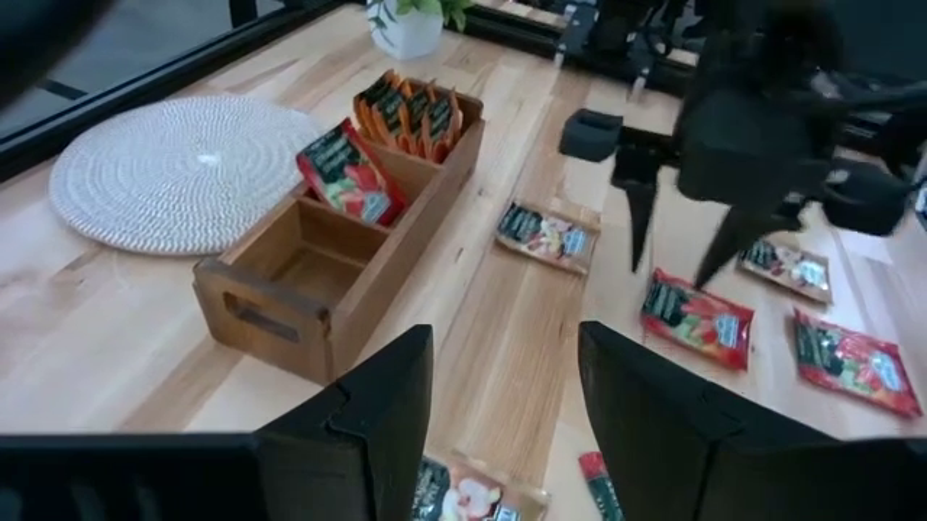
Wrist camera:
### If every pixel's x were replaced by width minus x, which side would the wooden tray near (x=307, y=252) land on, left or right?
Right

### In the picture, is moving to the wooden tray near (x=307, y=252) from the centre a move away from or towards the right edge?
Away from

